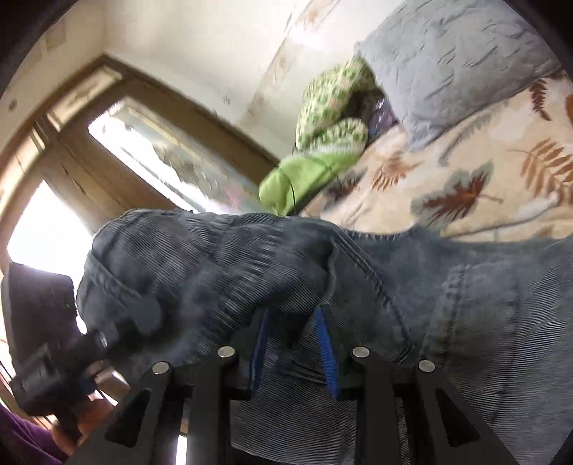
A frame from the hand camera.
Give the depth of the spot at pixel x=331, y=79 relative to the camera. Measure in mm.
658
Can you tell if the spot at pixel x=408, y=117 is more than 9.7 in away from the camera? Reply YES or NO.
YES
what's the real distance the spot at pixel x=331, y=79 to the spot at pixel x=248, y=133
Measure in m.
0.660
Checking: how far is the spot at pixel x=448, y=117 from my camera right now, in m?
0.288
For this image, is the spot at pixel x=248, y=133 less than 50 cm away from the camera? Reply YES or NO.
NO
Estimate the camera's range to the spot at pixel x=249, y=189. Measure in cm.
114.7
